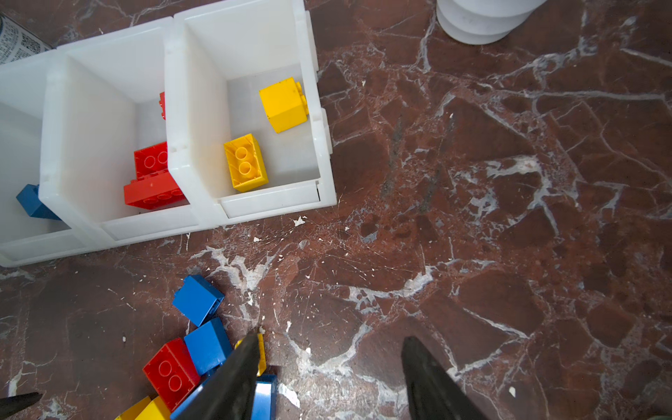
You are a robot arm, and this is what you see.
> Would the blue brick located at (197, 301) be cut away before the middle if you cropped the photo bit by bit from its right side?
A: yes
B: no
B
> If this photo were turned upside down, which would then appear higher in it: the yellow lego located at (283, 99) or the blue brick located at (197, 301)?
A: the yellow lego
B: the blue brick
B
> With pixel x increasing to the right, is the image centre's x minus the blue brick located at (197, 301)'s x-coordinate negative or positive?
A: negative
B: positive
B
